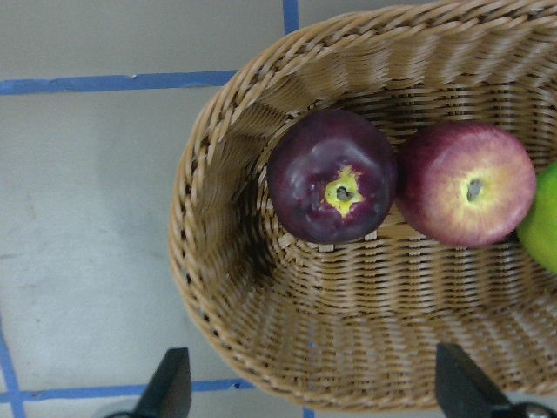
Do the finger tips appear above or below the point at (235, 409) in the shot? The finger tips appear above the point at (235, 409) in the shot.
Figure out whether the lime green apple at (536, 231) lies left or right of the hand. It's right for the lime green apple at (536, 231).
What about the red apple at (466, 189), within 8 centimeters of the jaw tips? No.
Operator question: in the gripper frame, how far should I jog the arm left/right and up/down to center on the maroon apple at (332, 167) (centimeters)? Go 1.6 centimeters to the right and 7.3 centimeters up.
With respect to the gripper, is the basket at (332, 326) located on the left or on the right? My answer: right.
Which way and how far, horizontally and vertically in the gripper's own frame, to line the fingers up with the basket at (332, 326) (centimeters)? The in-plane displacement from the gripper axis to the basket at (332, 326) amounts to 2.6 centimeters to the right and 4.5 centimeters down.
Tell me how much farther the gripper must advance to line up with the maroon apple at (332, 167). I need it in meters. I'd say 0.066 meters.
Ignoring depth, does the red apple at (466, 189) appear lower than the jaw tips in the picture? No.
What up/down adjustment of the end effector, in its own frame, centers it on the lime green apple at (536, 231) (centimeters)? Shift 3.2 centimeters up.
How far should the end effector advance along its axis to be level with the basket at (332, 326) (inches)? Approximately 5.4 inches.
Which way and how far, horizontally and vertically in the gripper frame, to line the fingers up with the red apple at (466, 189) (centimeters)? Aligning the claw with the red apple at (466, 189) in gripper coordinates takes 9.3 centimeters to the right and 6.1 centimeters up.
